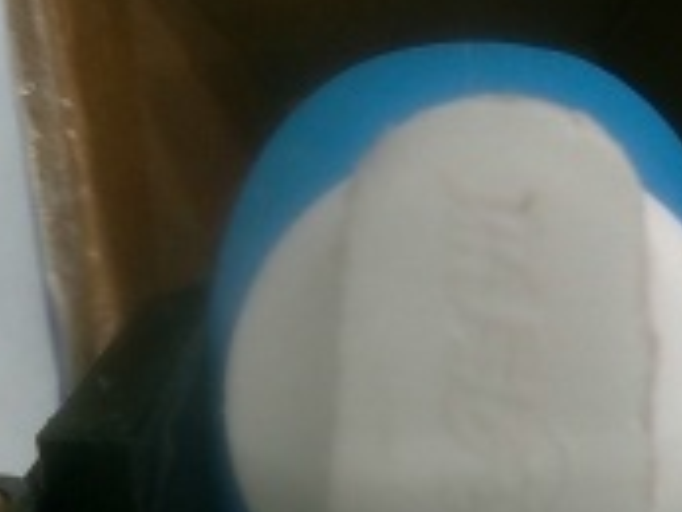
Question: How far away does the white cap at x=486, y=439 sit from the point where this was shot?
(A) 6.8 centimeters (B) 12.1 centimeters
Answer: (A) 6.8 centimeters

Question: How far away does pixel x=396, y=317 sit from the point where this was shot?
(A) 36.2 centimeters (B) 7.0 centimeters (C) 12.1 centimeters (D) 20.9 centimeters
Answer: (B) 7.0 centimeters

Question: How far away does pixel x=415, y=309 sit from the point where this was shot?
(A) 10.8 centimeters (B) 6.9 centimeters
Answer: (B) 6.9 centimeters

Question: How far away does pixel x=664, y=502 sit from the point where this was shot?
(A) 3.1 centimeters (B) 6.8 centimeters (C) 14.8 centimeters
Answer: (B) 6.8 centimeters

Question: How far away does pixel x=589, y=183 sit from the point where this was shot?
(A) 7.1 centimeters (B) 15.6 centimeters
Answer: (A) 7.1 centimeters

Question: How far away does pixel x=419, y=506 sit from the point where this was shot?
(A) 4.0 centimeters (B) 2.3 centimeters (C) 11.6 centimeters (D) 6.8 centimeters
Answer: (D) 6.8 centimeters

